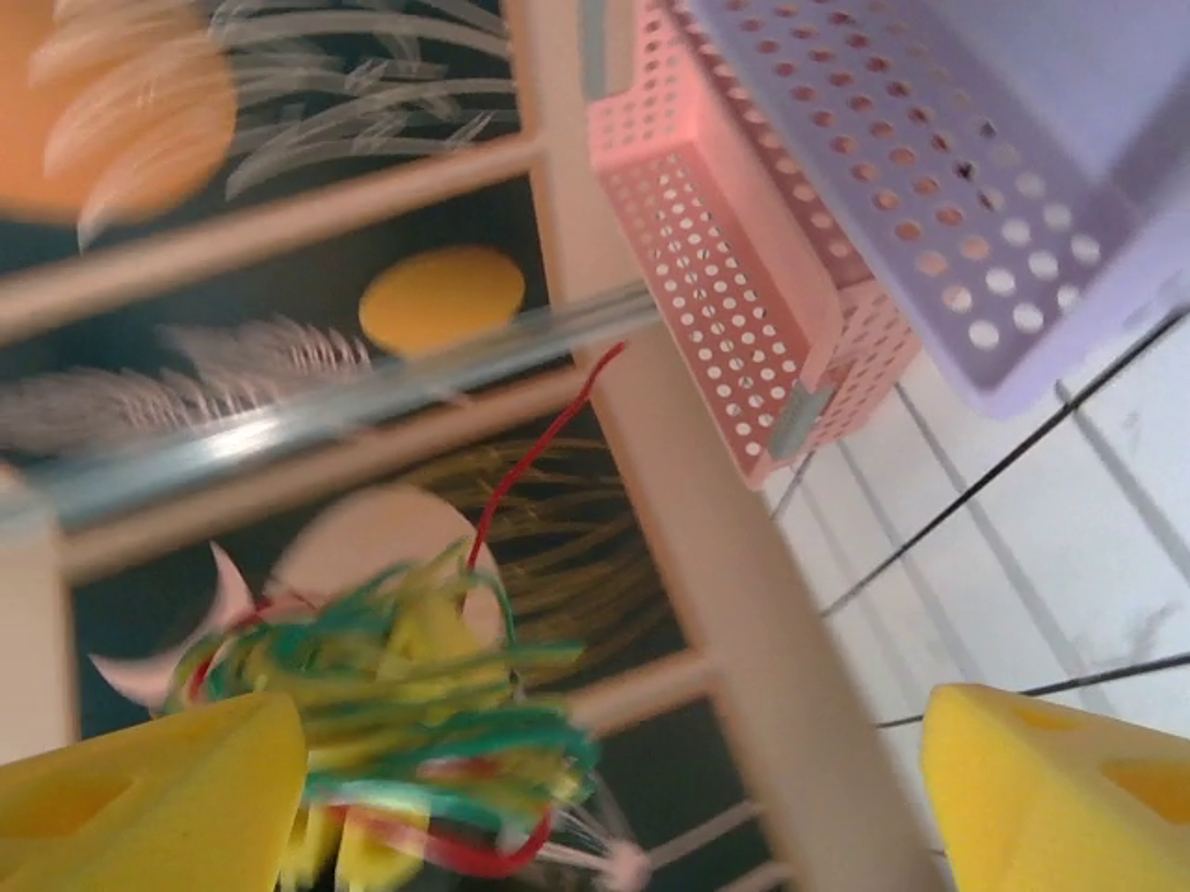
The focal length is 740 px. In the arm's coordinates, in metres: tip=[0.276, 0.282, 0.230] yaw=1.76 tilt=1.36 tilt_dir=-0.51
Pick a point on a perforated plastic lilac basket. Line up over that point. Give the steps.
Perforated plastic lilac basket: at (993, 147)
Going straight down, the gripper lands: right of the picture
Offset right in the picture: about -0.122 m
Offset up in the picture: about -0.120 m
Picture right, in the arm's axes = (cos(yaw), sin(yaw)) = (cos(1.76), sin(1.76)) = (-0.188, 0.982)
Picture up, in the arm's axes = (-sin(yaw), cos(yaw)) = (-0.982, -0.188)
Move = offset right * picture right + offset up * picture up = -0.122 * (-0.188, 0.982) + (-0.120) * (-0.982, -0.188) = (0.141, -0.097) m
Target = tip + move = (0.276, 0.282) + (0.141, -0.097) = (0.417, 0.185) m
Length of the move = sqrt(0.141^2 + (-0.097)^2) = 0.171 m
Lined up to begin with (within 0.02 m)? 0.171 >= 0.02, so no
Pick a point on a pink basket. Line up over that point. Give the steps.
Pink basket: at (778, 316)
Going straight down, the gripper lands: right of the picture
Offset right in the picture: about -0.176 m
Offset up in the picture: about -0.361 m
Picture right, in the arm's axes = (cos(yaw), sin(yaw)) = (cos(1.76), sin(1.76)) = (-0.188, 0.982)
Picture up, in the arm's axes = (-sin(yaw), cos(yaw)) = (-0.982, -0.188)
Move = offset right * picture right + offset up * picture up = -0.176 * (-0.188, 0.982) + (-0.361) * (-0.982, -0.188) = (0.388, -0.105) m
Target = tip + move = (0.276, 0.282) + (0.388, -0.105) = (0.664, 0.177) m
Length of the move = sqrt(0.388^2 + (-0.105)^2) = 0.402 m
Lined up to begin with (within 0.02 m)? 0.402 >= 0.02, so no
